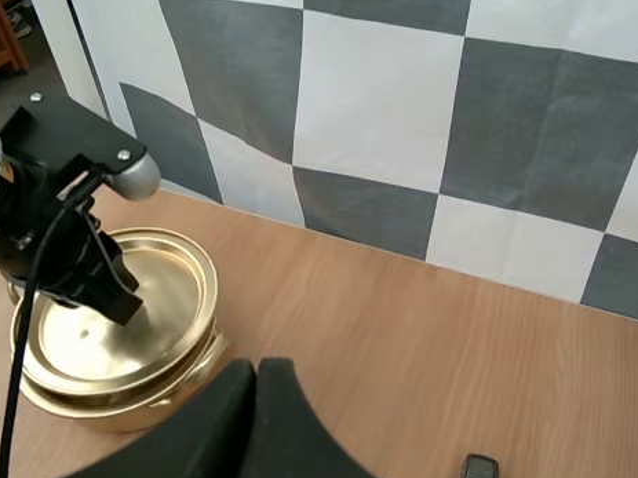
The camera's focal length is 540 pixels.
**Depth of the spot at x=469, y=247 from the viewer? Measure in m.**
0.55 metres

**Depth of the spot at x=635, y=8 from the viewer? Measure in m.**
0.38 metres

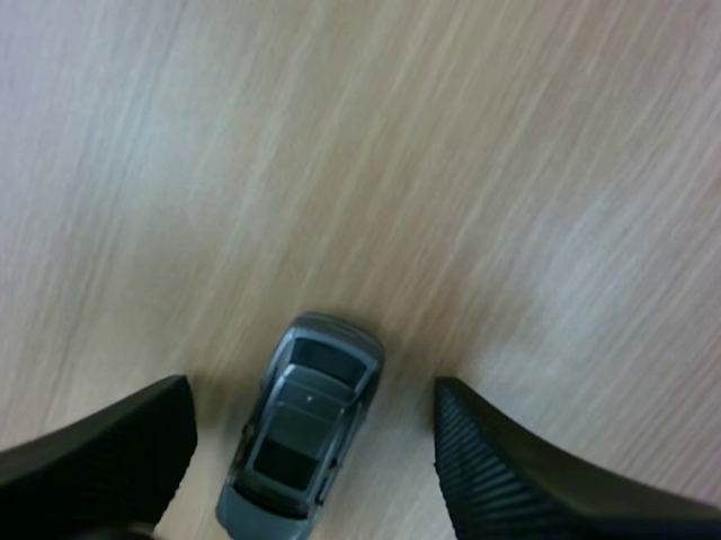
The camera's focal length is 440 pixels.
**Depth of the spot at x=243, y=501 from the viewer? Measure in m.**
0.11 metres

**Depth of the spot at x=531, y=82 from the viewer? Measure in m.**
0.10 metres

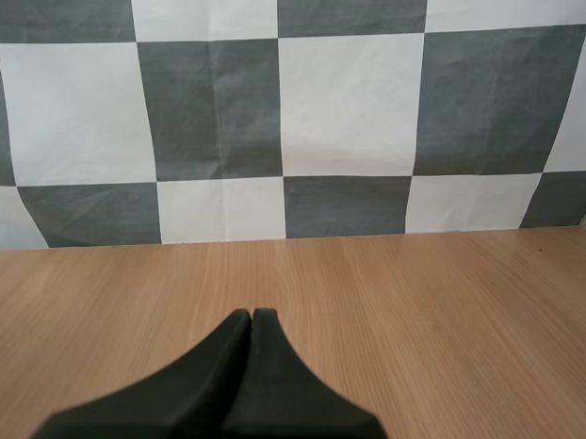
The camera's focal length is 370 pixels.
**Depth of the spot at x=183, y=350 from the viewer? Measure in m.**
0.30 metres

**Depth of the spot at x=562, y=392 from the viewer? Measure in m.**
0.27 metres

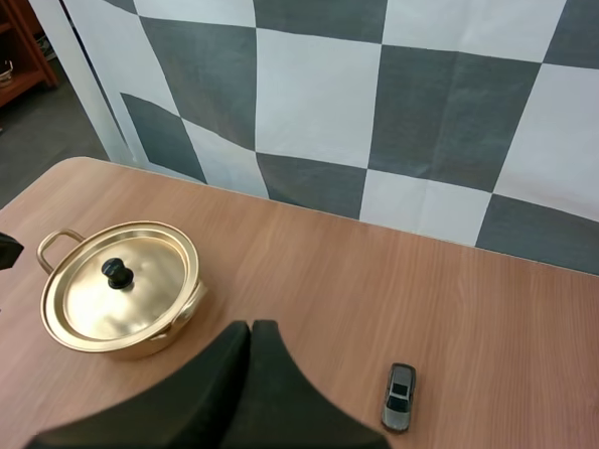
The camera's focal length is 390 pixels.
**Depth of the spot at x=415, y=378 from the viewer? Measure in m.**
0.39 metres

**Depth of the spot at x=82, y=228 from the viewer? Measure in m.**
0.58 metres

